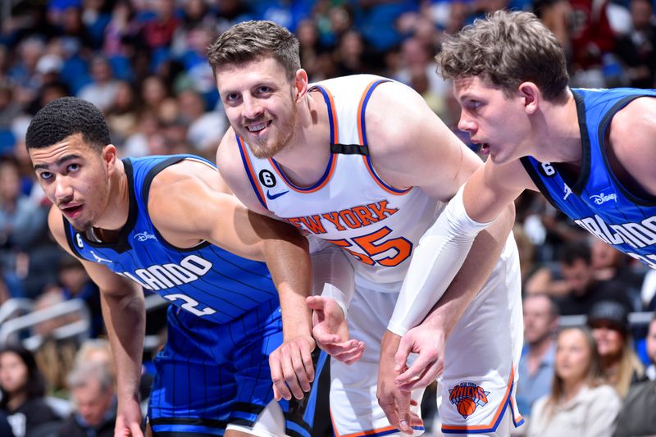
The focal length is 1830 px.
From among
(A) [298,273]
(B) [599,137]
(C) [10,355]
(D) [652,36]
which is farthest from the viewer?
(D) [652,36]

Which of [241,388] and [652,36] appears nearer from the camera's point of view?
[241,388]

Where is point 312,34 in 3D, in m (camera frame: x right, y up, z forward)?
(-0.19, 2.23, 22.09)

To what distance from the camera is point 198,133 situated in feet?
72.3

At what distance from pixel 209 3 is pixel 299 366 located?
20562mm

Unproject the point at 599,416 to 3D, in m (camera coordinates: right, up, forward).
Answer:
(1.64, -1.20, 11.07)

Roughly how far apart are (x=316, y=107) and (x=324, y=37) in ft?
50.8

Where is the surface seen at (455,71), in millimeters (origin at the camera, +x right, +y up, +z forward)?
(460, 529, 6586)

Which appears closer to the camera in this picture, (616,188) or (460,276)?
(616,188)

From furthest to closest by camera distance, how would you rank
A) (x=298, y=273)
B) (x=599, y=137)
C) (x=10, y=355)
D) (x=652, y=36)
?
(x=652, y=36), (x=10, y=355), (x=298, y=273), (x=599, y=137)

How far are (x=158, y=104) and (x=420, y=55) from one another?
17.6ft

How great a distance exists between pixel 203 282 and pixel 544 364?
17.0 feet

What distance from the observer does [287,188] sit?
7.25 metres

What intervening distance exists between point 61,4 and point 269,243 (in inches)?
956

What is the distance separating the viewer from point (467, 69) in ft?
21.3

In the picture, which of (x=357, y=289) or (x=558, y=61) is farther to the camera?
(x=357, y=289)

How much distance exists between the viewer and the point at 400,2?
23.1 meters

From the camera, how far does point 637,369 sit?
1162 centimetres

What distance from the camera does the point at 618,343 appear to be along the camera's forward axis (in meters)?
11.7

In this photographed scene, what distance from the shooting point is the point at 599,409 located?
1112 cm

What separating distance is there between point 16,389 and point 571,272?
4.27 meters

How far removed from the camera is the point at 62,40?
96.8ft

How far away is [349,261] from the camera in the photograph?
8148 millimetres
